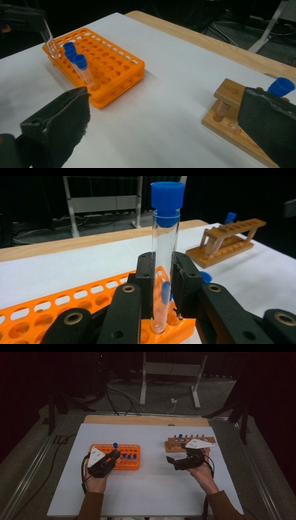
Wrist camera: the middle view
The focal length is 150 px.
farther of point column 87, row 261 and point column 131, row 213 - Point column 131, row 213
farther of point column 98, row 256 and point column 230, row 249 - Point column 230, row 249
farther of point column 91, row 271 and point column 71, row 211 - Point column 71, row 211
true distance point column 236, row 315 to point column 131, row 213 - 2.449 m
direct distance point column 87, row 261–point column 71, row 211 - 1.398 m
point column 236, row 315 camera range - 0.054 m
